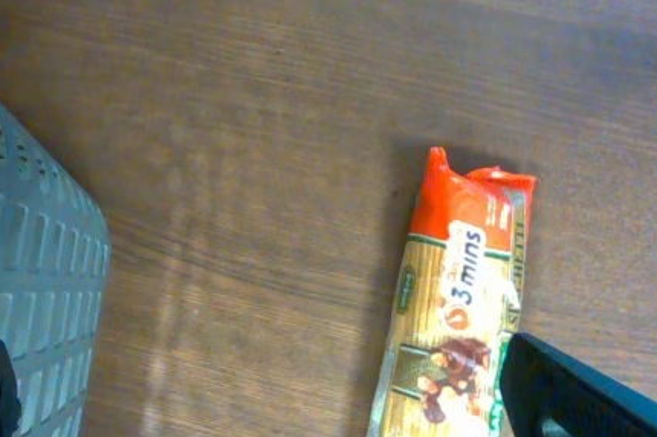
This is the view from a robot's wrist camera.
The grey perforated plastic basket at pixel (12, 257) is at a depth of twenty centimetres.
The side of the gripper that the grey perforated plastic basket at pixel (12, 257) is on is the left.
